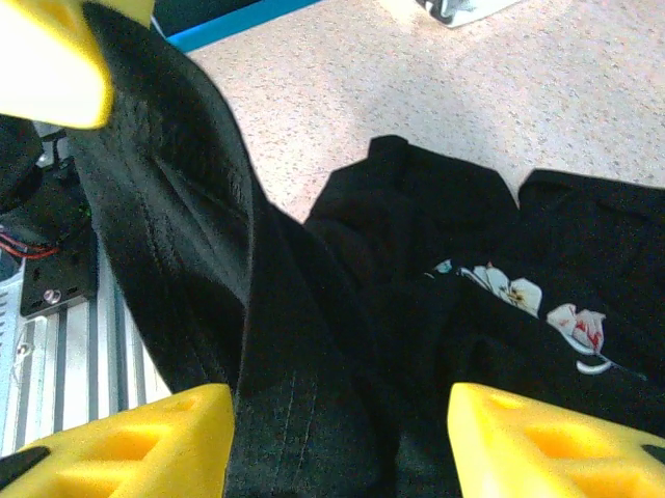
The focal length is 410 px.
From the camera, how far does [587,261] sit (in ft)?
0.889

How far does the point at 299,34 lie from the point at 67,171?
32.3 centimetres

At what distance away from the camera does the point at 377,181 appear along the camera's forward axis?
338mm

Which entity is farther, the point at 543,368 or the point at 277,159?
the point at 277,159

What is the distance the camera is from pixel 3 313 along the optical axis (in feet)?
1.242

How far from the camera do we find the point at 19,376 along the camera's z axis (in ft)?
1.123

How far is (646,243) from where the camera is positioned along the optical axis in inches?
10.88

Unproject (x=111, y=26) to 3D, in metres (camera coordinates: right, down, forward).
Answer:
(-0.045, -0.046, 0.082)

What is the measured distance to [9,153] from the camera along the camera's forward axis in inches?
12.60

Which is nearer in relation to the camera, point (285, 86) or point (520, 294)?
point (520, 294)

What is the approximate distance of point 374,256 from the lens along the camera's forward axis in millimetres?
296

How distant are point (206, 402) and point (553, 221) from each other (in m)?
0.282

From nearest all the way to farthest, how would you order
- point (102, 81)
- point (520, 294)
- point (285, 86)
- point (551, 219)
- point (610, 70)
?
point (102, 81), point (520, 294), point (551, 219), point (610, 70), point (285, 86)

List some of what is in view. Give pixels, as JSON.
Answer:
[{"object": "shirt", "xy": [208, 259]}]

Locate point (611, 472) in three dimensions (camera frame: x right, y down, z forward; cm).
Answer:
(4.0, 3.1, 5.8)

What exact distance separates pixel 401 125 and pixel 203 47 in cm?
32.0

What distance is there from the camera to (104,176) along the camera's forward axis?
103 mm

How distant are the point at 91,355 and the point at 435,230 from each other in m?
0.301
